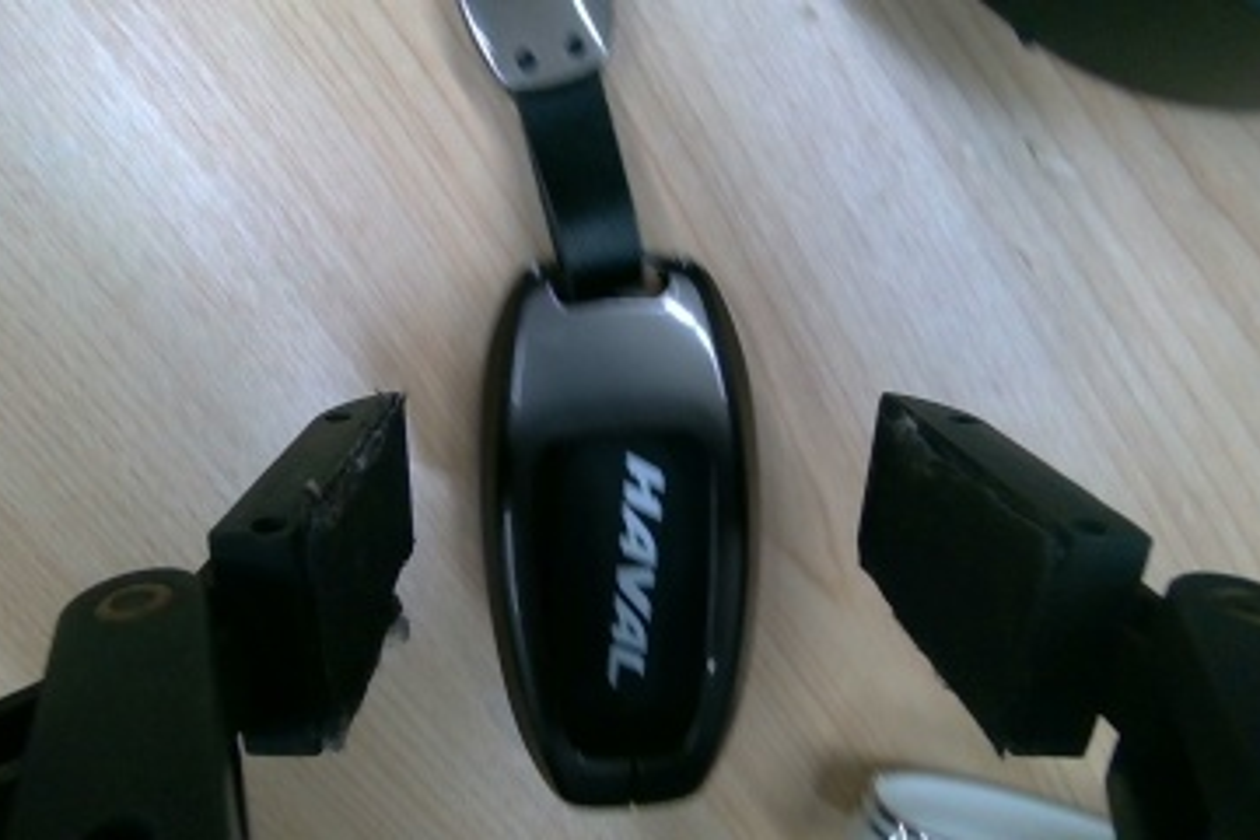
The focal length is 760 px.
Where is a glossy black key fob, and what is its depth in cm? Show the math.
Location: (617, 376)
Edge pixels: (488, 533), (747, 533)
Size in pixels = 747 - 488 = 259 px
Real size ≈ 3.8 cm
Distance = focal length * real size / size in pixels = 760 * 3.8 / 259 = 11.2 cm
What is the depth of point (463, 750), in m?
0.134
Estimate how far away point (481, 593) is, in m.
0.127
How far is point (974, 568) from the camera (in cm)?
7.6
